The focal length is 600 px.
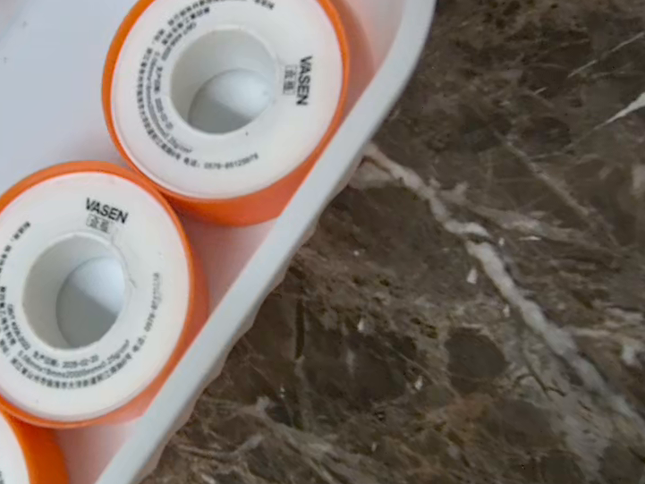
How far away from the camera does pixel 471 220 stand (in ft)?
0.628

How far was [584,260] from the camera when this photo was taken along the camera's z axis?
188 mm

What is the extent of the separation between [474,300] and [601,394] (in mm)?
39

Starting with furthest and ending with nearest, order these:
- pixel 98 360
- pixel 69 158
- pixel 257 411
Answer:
pixel 69 158 → pixel 257 411 → pixel 98 360

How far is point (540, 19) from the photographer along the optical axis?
20.8 cm

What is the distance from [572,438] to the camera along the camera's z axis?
0.175 metres

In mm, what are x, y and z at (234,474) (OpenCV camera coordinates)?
(-26, 64, 172)

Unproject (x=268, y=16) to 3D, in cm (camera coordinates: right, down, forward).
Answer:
(-1.7, -6.0, 18.0)

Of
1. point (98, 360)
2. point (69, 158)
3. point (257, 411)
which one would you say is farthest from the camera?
point (69, 158)

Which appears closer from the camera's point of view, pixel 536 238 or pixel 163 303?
pixel 163 303

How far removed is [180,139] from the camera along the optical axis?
0.560 ft

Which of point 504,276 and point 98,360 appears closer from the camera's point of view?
point 98,360

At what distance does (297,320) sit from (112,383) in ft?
0.193

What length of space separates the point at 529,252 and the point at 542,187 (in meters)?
0.019

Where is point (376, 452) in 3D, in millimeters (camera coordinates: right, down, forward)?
(14, 56, 173)

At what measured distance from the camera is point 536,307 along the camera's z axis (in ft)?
0.604

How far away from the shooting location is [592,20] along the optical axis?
0.680ft

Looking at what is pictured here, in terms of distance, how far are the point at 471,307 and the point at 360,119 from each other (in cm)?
7.7

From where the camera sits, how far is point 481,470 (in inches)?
6.78

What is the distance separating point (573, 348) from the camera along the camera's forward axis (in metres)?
0.181

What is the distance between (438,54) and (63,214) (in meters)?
0.126

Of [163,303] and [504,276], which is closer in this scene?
[163,303]

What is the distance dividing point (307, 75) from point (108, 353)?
0.091 metres
